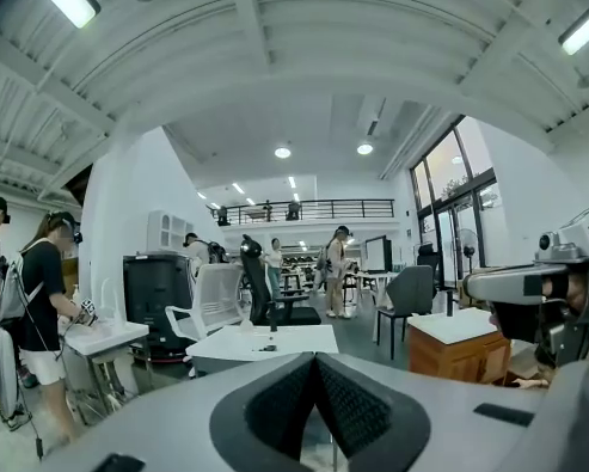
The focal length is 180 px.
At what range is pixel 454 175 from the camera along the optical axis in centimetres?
373.7

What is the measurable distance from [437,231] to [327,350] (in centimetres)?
552.6

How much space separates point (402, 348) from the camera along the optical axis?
1434mm

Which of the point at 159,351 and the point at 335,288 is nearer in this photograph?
the point at 159,351

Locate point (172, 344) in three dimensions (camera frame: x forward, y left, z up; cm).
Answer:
(136.5, 118.5, -97.6)

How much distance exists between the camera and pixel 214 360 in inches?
26.77

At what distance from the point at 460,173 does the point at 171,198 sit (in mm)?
6638

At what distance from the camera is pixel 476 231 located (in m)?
3.044

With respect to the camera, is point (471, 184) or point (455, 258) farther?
point (455, 258)

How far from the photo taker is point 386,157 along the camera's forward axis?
6.063m

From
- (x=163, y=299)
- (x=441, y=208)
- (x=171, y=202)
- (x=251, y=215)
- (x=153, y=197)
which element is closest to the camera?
(x=163, y=299)

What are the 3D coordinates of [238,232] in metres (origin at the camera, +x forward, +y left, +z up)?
(6.934, 2.165, 0.163)

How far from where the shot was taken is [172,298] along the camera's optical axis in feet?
4.886

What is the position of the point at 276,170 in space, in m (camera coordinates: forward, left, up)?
(6.898, 0.701, 2.528)

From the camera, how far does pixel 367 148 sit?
570.2cm

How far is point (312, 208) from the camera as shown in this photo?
6890 mm

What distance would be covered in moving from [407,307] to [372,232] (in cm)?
557.0

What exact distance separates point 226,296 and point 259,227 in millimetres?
5635

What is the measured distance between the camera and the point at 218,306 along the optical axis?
130.9 cm

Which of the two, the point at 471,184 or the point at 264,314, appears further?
the point at 471,184

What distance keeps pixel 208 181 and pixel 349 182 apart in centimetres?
547.9

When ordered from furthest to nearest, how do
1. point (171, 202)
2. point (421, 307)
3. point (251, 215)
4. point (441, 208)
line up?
point (251, 215)
point (441, 208)
point (171, 202)
point (421, 307)

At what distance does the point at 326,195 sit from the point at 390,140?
9.737 ft
